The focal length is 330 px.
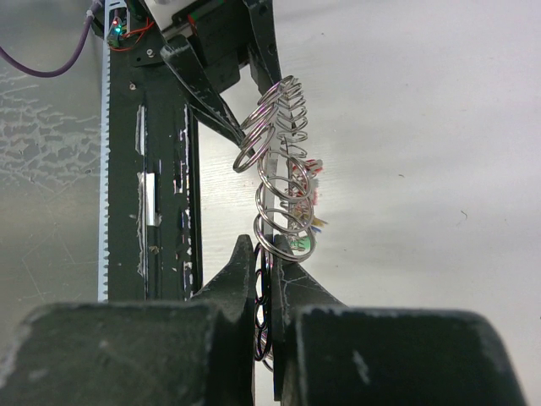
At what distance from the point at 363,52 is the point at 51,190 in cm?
45.9

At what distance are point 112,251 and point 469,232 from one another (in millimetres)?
431

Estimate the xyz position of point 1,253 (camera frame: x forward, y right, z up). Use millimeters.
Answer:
(451, -372, -68)

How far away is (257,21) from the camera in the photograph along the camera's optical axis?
246mm

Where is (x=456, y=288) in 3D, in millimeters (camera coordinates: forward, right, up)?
(354, 202, -92)

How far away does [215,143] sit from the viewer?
0.43m

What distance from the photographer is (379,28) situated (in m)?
0.42

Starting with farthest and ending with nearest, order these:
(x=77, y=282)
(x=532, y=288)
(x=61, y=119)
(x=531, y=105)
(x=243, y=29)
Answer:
1. (x=61, y=119)
2. (x=77, y=282)
3. (x=531, y=105)
4. (x=532, y=288)
5. (x=243, y=29)

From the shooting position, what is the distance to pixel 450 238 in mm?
363

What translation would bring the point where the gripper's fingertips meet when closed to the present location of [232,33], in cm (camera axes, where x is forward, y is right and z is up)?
(11.2, -2.8, 15.3)

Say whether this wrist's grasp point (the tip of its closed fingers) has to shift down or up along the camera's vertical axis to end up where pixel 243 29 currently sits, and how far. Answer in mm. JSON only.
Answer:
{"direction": "up", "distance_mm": 158}

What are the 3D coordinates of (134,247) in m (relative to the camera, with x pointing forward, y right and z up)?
(0.420, -0.173, -0.055)

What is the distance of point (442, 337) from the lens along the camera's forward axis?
0.106ft

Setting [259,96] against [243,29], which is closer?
[243,29]

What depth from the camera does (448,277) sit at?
357 mm

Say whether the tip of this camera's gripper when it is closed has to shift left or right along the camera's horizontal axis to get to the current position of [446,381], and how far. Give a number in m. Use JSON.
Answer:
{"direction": "right", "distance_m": 0.018}

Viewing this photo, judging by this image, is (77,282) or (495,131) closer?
(495,131)

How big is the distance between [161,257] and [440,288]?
329mm

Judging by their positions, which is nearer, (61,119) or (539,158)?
(539,158)

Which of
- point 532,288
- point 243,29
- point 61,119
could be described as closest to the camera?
point 243,29

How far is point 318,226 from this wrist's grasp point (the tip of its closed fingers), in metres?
0.25

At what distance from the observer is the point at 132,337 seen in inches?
1.27

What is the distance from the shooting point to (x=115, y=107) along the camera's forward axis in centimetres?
46.1

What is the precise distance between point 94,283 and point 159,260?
0.09 m

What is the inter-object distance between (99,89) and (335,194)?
366 millimetres

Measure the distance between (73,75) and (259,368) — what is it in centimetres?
55.8

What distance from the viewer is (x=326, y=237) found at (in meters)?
0.39
